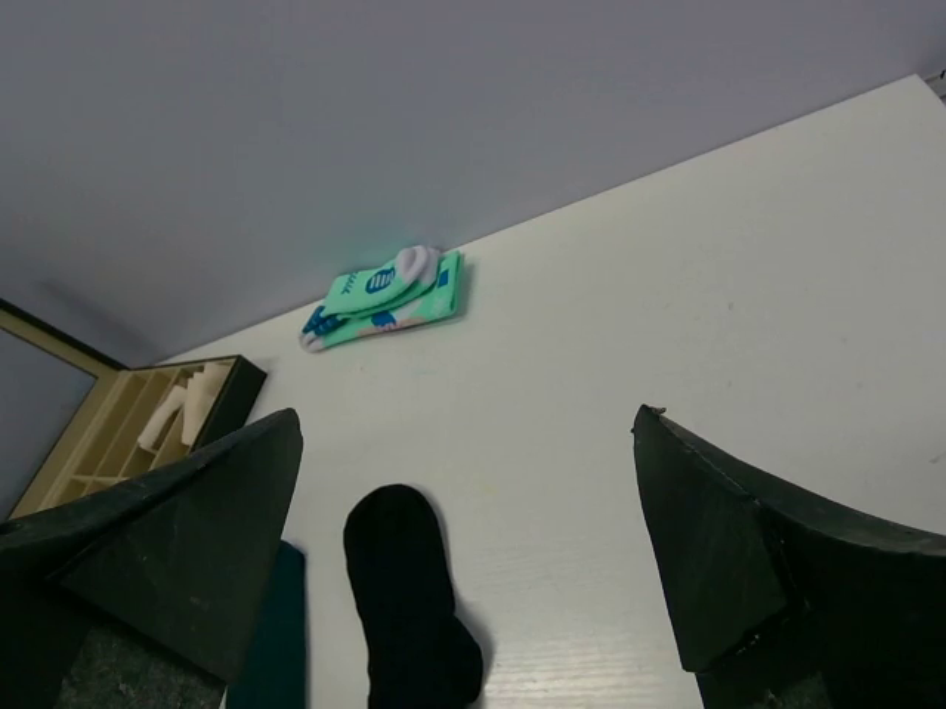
> What distance is the black sock seen at (424, 660) from the robot's fingertips?
351 mm
